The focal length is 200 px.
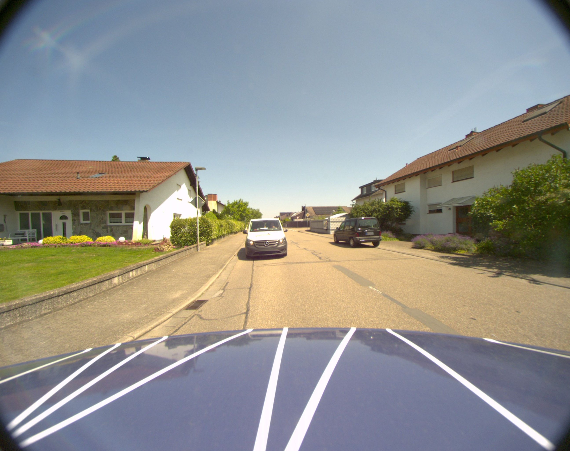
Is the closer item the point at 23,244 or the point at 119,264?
the point at 119,264

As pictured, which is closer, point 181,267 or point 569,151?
point 181,267

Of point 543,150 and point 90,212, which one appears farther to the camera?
point 90,212

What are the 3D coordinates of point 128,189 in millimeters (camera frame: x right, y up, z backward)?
(-9751, 2336, -12390)

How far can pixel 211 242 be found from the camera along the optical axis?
47.3 ft

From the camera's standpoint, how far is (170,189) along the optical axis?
55.8 ft

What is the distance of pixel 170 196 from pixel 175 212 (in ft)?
5.26

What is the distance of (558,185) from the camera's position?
5.39 meters

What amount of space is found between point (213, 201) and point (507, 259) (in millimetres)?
50681

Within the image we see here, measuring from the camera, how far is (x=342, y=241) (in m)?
13.3

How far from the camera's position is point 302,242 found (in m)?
16.8

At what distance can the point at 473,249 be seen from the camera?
8.52 metres

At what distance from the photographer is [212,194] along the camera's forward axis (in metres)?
49.9

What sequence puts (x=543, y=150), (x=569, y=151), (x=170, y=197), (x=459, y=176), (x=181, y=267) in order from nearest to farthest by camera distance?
1. (x=181, y=267)
2. (x=569, y=151)
3. (x=543, y=150)
4. (x=459, y=176)
5. (x=170, y=197)

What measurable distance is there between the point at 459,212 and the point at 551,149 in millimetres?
5969

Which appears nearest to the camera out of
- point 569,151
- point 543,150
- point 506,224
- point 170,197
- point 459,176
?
point 506,224

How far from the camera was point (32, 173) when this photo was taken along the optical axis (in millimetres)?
14688

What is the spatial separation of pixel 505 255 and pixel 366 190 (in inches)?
1221

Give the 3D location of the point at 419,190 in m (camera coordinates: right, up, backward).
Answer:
(11.29, 3.15, -16.95)

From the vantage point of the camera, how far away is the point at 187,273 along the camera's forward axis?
6999 mm

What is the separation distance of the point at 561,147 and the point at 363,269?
11.6 meters

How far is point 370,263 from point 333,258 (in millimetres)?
1793

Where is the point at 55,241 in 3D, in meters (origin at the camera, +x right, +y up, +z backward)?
(-12.96, -0.74, -11.23)
